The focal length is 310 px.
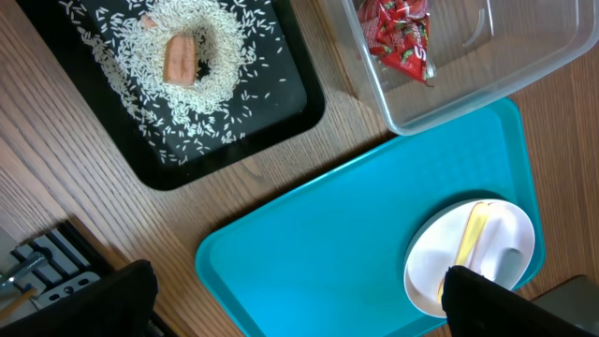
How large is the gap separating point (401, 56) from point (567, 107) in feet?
0.903

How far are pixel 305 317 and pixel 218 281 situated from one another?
0.439 ft

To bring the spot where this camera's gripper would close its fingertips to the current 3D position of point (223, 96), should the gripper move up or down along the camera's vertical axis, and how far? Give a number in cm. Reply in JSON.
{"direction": "up", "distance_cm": 10.5}

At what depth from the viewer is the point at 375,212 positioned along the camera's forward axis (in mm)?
373

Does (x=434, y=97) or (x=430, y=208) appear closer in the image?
(x=434, y=97)

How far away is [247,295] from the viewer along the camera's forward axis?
38.6 centimetres

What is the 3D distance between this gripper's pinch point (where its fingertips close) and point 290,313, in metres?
0.350

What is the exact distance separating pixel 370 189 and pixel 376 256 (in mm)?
97

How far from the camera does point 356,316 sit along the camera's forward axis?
429 millimetres

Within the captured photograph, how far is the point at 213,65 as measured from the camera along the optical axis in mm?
285

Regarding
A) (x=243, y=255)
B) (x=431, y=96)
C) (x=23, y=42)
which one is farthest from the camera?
(x=243, y=255)

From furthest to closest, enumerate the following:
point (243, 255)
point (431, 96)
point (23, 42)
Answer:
point (243, 255), point (431, 96), point (23, 42)

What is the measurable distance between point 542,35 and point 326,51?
194 millimetres

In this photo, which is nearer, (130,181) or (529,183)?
(130,181)

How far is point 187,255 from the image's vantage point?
35.6cm

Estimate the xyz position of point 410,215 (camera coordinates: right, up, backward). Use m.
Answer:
(0.138, -0.058, -0.383)

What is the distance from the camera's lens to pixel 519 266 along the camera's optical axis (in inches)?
16.66

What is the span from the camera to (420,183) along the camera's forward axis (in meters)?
0.369

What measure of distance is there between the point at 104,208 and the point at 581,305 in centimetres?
65.3

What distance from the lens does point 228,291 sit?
37.9cm

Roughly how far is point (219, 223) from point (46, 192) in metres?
0.175

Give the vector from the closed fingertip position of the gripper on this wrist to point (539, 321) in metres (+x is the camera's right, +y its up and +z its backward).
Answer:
(0.049, 0.003, 0.034)

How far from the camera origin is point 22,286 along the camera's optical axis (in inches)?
12.46

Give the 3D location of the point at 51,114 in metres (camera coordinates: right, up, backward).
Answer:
(-0.234, 0.052, -0.282)

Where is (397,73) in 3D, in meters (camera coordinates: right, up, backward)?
(0.101, 0.101, -0.319)

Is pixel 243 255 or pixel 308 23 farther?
pixel 243 255

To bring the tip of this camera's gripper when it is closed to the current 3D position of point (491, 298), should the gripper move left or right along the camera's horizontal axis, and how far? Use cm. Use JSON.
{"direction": "right", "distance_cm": 4.7}
